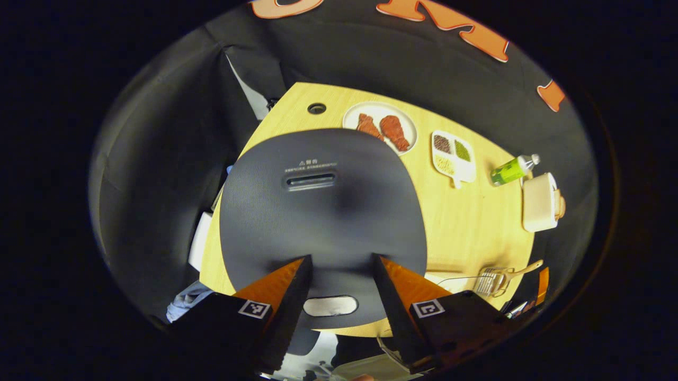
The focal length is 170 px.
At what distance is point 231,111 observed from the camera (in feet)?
2.369

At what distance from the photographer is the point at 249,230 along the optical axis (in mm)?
148

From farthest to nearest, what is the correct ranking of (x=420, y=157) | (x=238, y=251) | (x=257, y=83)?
1. (x=257, y=83)
2. (x=420, y=157)
3. (x=238, y=251)

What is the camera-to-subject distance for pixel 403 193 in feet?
0.537

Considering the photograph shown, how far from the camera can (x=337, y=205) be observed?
0.522 feet

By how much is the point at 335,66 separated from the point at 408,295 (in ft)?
2.327

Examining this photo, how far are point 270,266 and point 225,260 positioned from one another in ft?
0.176

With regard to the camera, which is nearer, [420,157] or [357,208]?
[357,208]

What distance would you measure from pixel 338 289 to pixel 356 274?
0.024 metres

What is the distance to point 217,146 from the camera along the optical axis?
73.9 centimetres

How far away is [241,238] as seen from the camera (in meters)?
0.145

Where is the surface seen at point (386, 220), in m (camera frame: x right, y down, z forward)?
(0.045, 0.032, 0.155)

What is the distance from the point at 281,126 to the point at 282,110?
8.0 centimetres

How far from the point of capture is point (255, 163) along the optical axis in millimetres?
173

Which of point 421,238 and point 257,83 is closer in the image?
point 421,238

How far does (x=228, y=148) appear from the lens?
0.844 metres

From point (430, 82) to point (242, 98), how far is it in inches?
38.76

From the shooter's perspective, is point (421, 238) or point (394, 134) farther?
point (394, 134)

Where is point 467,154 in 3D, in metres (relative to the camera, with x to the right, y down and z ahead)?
(0.395, -0.132, 0.399)

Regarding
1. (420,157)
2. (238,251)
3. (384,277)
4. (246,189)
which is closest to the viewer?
(384,277)

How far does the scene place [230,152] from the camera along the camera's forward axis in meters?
0.885

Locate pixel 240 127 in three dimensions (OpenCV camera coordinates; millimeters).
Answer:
(-634, -472, 878)

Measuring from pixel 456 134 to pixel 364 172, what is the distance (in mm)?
490
